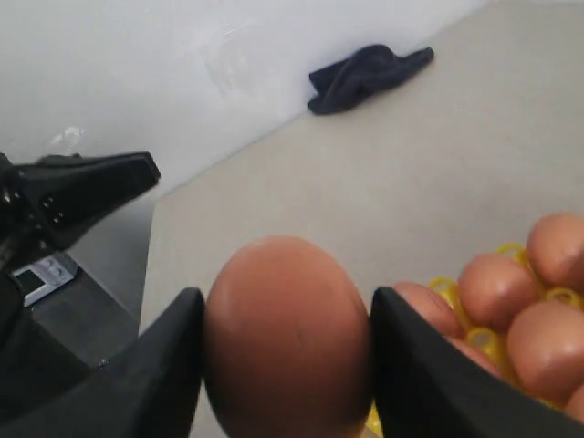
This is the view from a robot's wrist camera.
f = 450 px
**Find the distance between the spot at pixel (207,383) and the camera. Report lengths in m.**
0.10

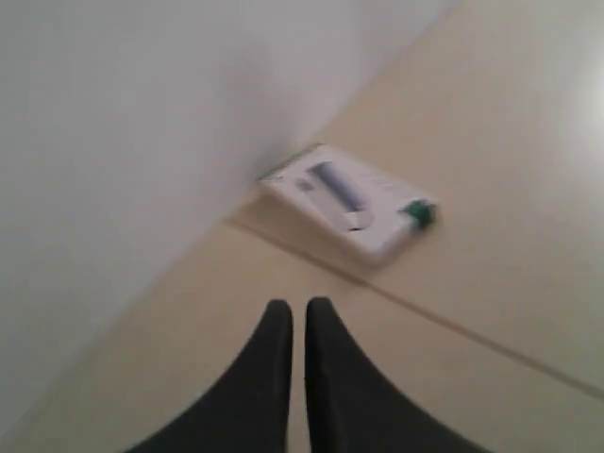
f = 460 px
**Find the distance between the spot at pixel (192,210) and the camera. Report lengths in m.**
0.56

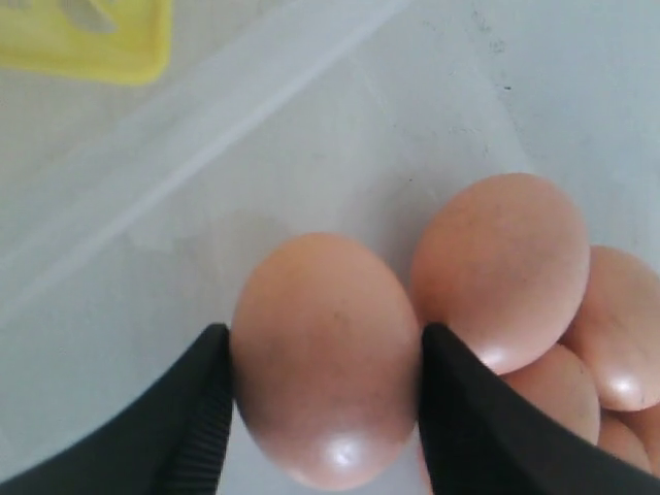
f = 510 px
**Find the distance between the brown egg at (325,356) and the camera. Report lengths in m.**
0.10

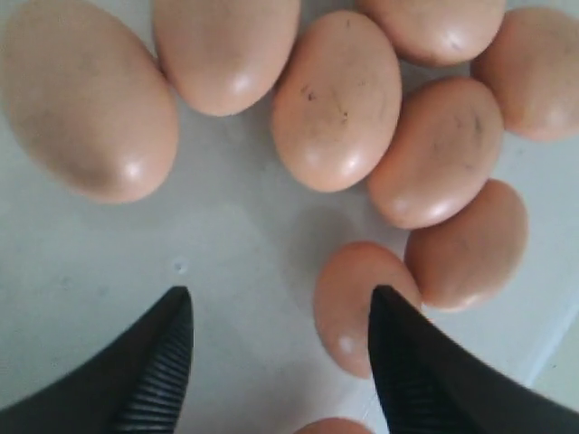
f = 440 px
**Find the distance between the box floor at (236,235) and the camera. Report lengths in m.**
0.18

